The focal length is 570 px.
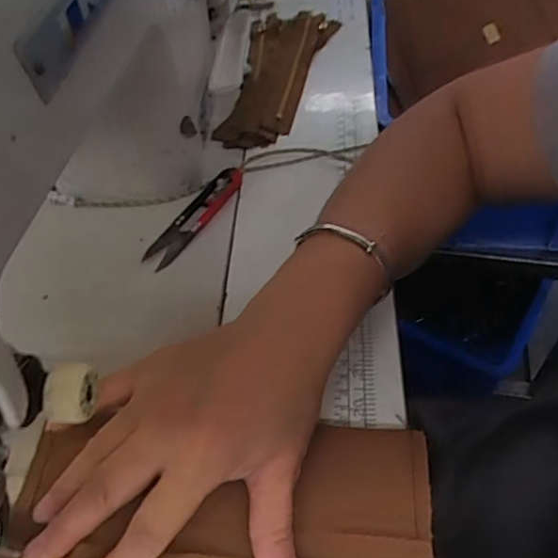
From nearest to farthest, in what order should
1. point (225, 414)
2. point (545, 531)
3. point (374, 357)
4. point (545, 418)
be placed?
point (225, 414)
point (374, 357)
point (545, 531)
point (545, 418)

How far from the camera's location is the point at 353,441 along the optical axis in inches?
12.15

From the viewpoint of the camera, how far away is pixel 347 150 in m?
0.462

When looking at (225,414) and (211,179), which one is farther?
(211,179)

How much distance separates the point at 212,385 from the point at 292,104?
321 mm

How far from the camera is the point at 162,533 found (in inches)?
9.87

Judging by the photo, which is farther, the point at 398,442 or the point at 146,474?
the point at 398,442

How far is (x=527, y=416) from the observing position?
472 millimetres

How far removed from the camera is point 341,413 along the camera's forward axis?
1.050 ft

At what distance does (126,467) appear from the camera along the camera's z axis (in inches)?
10.23

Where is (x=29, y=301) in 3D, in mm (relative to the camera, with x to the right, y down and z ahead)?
(-164, 15, 375)

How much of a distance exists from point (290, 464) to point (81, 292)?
0.634ft

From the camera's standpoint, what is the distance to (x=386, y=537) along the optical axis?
0.896 ft

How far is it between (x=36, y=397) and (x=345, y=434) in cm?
17.2

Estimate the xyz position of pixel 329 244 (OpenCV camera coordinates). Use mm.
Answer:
(29, -20, 322)

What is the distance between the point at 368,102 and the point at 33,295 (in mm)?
324

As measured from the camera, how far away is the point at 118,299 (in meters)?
0.380

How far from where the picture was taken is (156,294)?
0.381m

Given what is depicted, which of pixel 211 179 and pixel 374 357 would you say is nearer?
pixel 374 357

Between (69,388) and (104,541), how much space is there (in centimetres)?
12.8

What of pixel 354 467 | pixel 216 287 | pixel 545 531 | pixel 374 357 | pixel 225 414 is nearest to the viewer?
pixel 225 414

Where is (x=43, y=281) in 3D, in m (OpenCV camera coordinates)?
(-0.159, 0.002, 0.386)

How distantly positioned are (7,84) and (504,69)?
30.2cm
